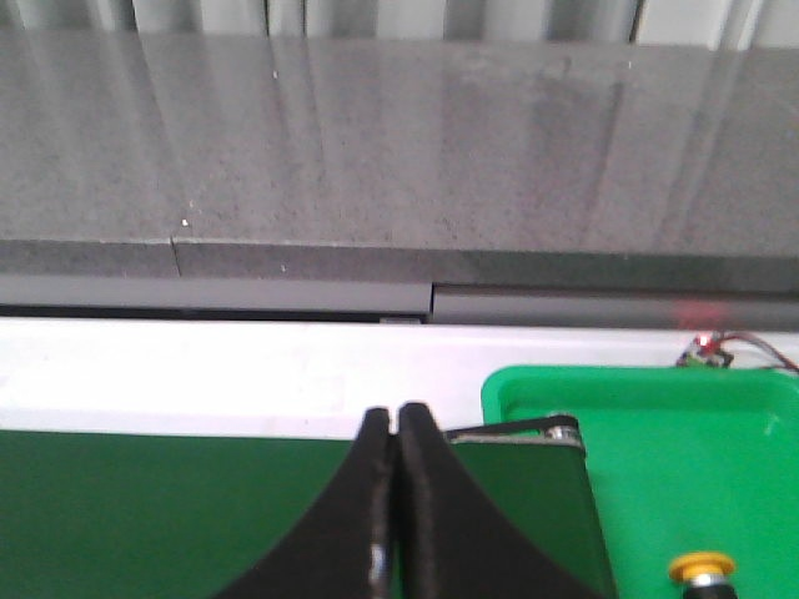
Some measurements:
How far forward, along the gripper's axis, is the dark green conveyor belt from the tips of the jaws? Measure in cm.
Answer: roughly 18.2 centimetres
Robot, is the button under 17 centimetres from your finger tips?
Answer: nope
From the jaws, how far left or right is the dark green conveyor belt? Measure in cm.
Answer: left 13.4 centimetres
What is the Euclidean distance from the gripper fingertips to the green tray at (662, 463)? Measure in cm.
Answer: roughly 40.6 centimetres
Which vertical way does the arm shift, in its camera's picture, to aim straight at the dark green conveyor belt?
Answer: down
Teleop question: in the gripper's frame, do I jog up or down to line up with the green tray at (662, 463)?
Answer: down
